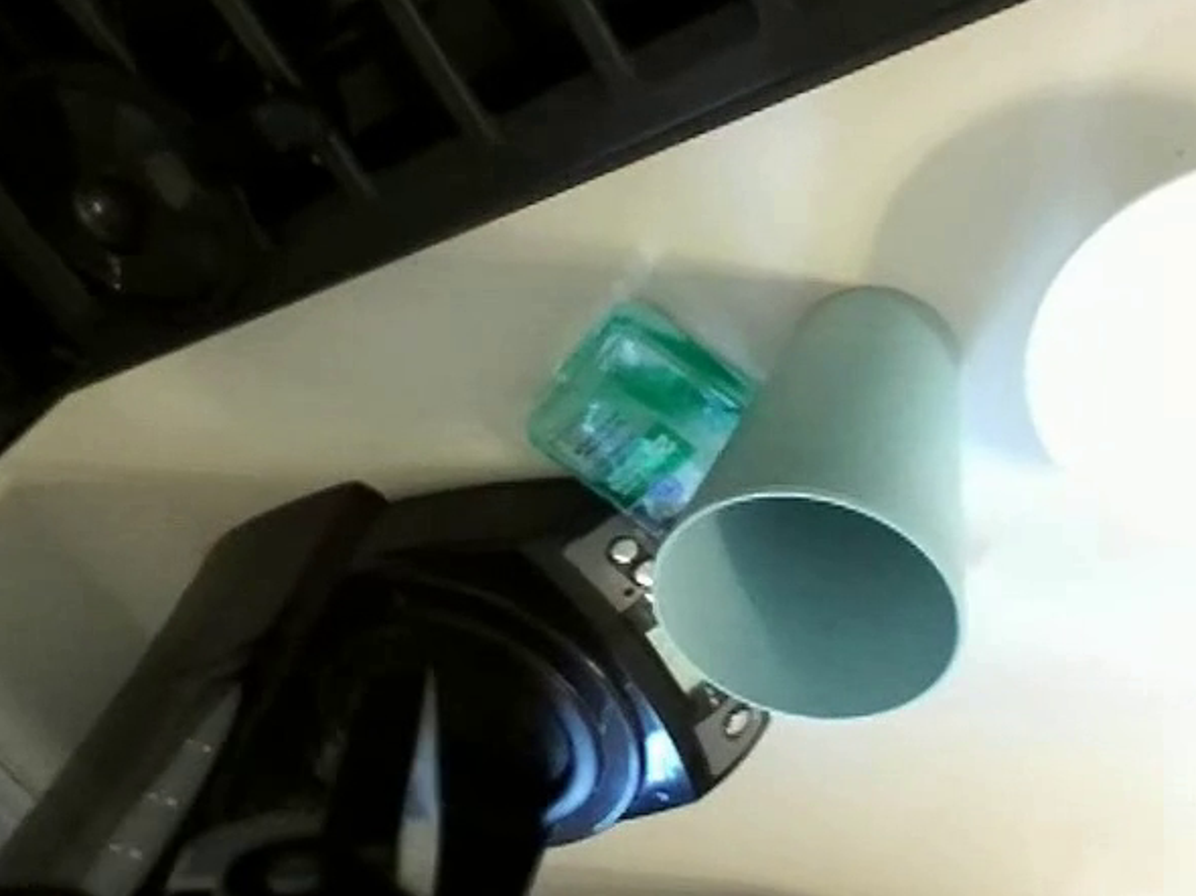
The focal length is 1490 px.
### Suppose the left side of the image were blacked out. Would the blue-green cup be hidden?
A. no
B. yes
A

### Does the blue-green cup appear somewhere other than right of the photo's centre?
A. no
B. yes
A

